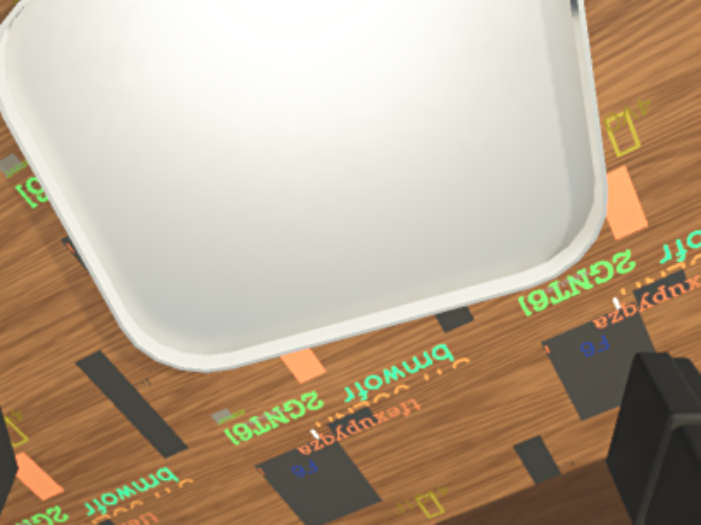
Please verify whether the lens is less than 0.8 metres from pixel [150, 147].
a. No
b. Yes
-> b
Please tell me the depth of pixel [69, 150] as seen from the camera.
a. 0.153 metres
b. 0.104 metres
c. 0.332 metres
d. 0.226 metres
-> c
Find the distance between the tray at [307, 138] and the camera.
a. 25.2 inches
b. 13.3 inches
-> b
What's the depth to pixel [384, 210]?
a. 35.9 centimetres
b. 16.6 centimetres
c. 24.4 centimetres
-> a
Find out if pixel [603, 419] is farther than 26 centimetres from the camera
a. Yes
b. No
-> a
